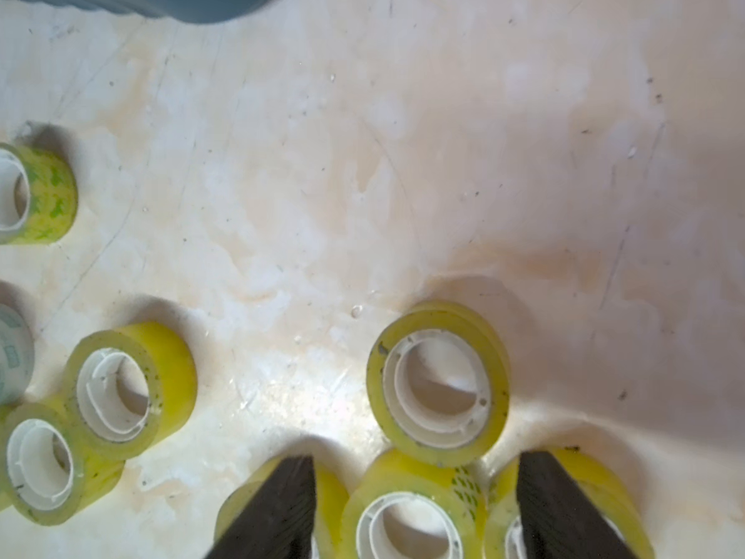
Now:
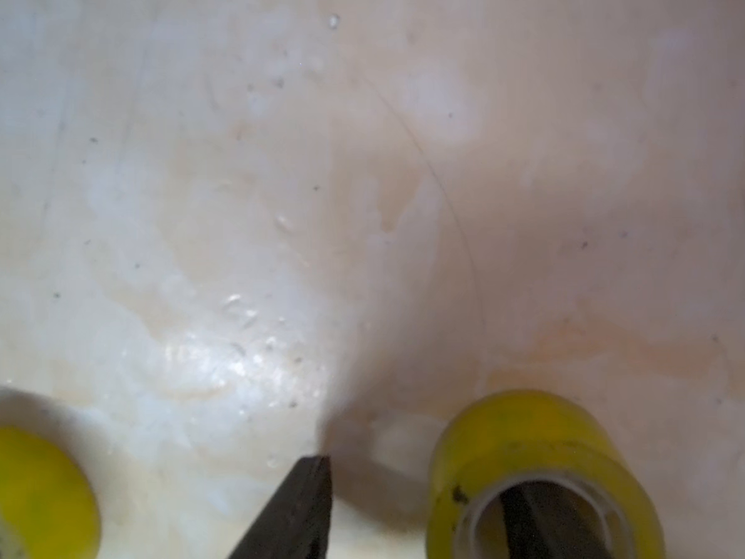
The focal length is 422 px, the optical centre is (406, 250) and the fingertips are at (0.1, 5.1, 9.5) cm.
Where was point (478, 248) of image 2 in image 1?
[414, 199]
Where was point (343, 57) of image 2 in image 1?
[337, 96]
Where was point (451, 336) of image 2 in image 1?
[400, 256]
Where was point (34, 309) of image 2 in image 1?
[172, 248]
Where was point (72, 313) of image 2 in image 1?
[191, 250]
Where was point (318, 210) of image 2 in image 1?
[324, 182]
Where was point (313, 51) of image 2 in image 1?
[322, 94]
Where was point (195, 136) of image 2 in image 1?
[260, 145]
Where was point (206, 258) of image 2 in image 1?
[263, 214]
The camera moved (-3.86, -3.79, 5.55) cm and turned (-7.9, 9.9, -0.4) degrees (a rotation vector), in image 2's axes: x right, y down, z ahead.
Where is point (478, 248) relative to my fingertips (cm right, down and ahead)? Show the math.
In image 1: (414, 199)
Lens distortion: small
Corrected for the turn = (414, 199) rotated by (7.9, -9.9, 0.4) degrees = (340, 137)
Disparity in x = 340 - 478 = -138 px
Pixels from centre = 340 - 406 = -66 px
Depth = (focal length * move right - pixels from centre * move ahead) / disparity = (422 * (-3.86) - (-66) * 5.55) / (-138) = (-1628.92 - (-366.3)) / (-138) = -1262.62 / (-138) = 9.1 cm
Right of the camera = (x - centre x) * depth / focal length = (478 - 406) * 9.1 / 422 = 1.6 cm
Down from the camera = (y - centre y) * depth / focal length = (248 - 250) * 9.1 / 422 = 0.0 cm
From the fingertips = (right, down, depth) - fingertips = (1.6, 0.0, 9.1) - (0.1, 5.1, 9.5) = (1.5, -5.1, -0.4) cm
If I closed now, would that point be between the fingertips? no
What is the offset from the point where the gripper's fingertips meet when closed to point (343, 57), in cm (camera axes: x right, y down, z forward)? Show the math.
In image 1: (337, 96)
Lens distortion: small
Corrected for the turn = (337, 96) rotated by (7.9, -9.9, 0.4) degrees = (253, 16)
Disparity in x = 253 - 343 = -90 px
Pixels from centre = 253 - 406 = -153 px
Depth = (focal length * move right - pixels from centre * move ahead) / disparity = (422 * (-3.86) - (-153) * 5.55) / (-90) = (-1628.92 - (-849.15)) / (-90) = -779.77 / (-90) = 8.7 cm
Right of the camera: about -1.3 cm
Down from the camera: about -3.7 cm
From the fingertips = (right, down, depth) - fingertips = (-1.3, -3.7, 8.7) - (0.1, 5.1, 9.5) = (-1.4, -8.8, -0.8) cm
If I closed now, would that point be between the fingertips? no
